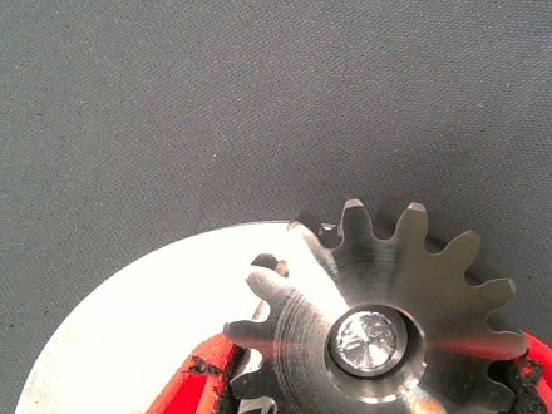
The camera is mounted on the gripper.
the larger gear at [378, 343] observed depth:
0.077 m
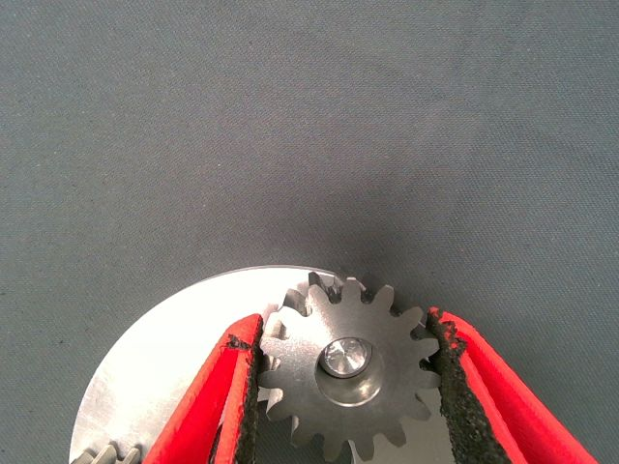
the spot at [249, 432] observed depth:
0.069 m
